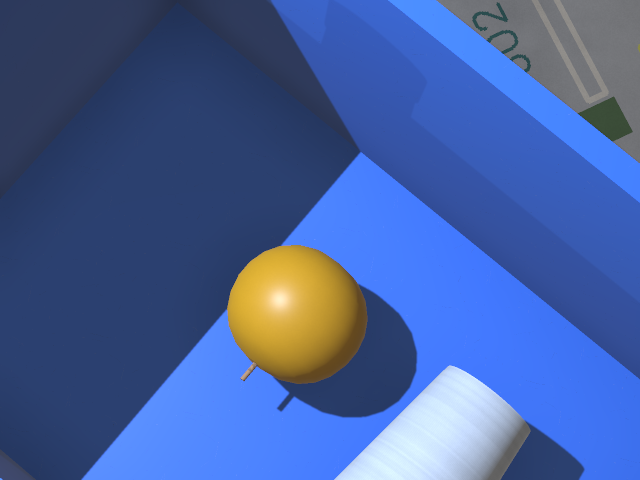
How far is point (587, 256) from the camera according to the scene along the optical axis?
2.382ft

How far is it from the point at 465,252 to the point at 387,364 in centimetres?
7.2

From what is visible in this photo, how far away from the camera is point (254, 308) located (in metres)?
0.766

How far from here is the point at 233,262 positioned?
2.728 feet

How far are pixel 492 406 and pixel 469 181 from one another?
0.107m

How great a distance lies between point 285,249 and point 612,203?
0.191 metres

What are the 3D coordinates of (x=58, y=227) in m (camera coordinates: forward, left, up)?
(0.829, 0.134, 0.006)

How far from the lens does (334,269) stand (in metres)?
0.775

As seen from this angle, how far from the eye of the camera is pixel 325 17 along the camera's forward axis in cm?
70.6

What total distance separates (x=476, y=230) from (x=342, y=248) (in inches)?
2.79

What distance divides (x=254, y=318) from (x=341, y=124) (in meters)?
0.123

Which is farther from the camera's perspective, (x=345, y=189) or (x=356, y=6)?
(x=345, y=189)

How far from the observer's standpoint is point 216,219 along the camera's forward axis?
83.5 centimetres

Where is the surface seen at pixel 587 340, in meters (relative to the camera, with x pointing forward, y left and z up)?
(0.835, -0.138, -0.052)

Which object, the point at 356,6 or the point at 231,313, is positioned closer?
the point at 356,6

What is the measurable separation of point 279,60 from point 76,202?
0.128m

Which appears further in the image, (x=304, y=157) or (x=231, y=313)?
(x=304, y=157)

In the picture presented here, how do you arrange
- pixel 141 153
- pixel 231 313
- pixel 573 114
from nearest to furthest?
pixel 573 114 → pixel 231 313 → pixel 141 153

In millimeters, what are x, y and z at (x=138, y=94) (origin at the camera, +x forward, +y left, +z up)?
(846, 95, 76)

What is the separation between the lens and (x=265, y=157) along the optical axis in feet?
2.767

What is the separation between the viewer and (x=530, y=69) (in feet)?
2.836

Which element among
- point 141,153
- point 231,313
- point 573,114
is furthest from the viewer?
point 141,153

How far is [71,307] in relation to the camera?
0.822 metres
